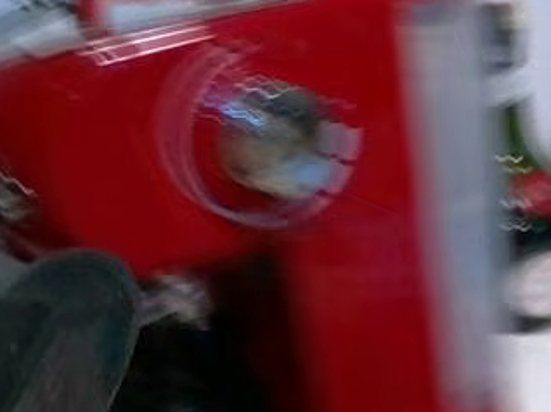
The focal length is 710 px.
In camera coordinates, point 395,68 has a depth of 11.7 in.
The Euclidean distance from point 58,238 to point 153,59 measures 3.0 in.
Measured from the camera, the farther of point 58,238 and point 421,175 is point 421,175.
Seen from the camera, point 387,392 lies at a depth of 13.3 in.
